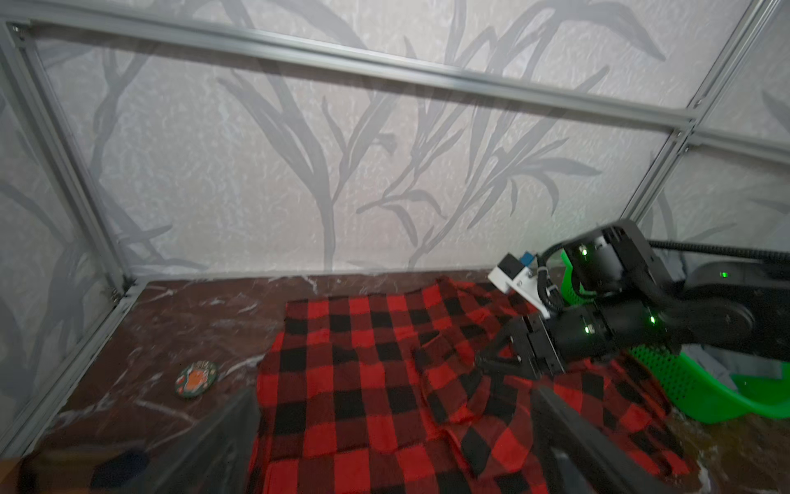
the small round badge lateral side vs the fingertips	Left.
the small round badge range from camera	38.6 cm.
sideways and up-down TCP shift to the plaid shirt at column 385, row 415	Left by 0.8 cm, then down by 28.1 cm.
